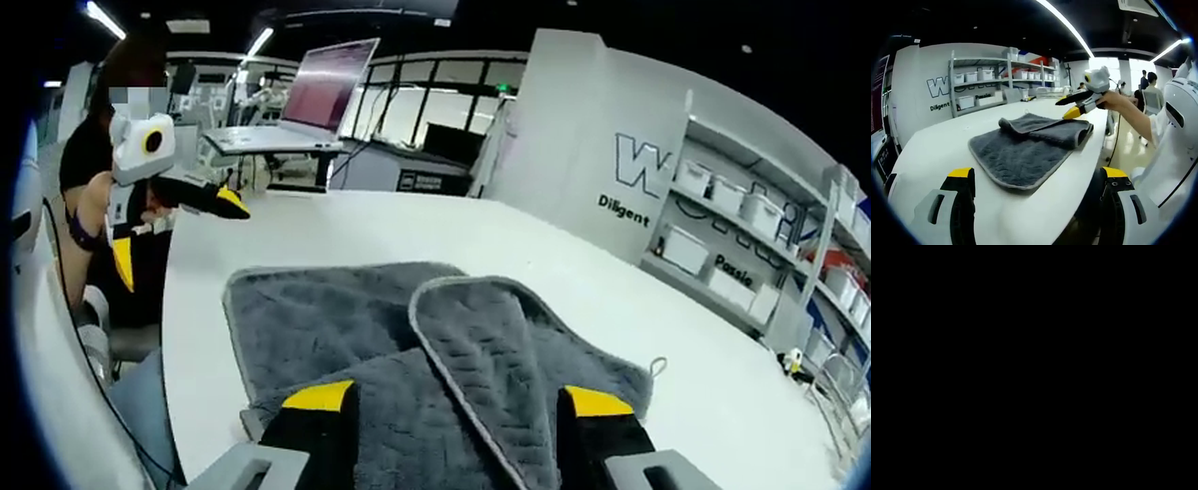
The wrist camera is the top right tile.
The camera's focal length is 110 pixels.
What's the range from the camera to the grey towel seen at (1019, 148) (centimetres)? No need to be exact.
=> 27 centimetres
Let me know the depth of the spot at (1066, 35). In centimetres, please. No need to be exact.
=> 294 centimetres
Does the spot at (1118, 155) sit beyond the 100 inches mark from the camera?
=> no
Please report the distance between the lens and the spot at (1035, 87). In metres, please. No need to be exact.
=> 4.33 metres
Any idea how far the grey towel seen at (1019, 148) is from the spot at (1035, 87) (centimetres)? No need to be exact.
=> 432 centimetres
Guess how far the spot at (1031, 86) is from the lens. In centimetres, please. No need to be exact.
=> 423 centimetres
